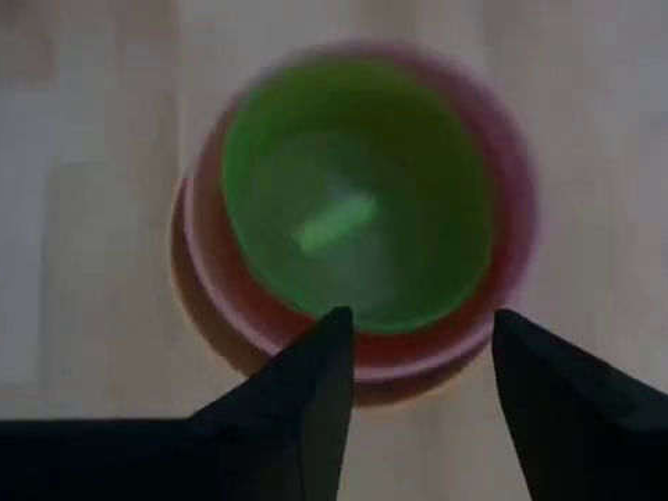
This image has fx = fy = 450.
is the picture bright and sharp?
no, it's dim and quite blurry.

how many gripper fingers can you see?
two

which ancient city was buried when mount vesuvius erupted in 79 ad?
pompeii was buried by the eruption, along with nearby herculaneum.

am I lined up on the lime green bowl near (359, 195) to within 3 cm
yes

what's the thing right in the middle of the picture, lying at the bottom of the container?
a small light green stick-like piece

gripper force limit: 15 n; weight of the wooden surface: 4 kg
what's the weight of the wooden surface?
4 kg

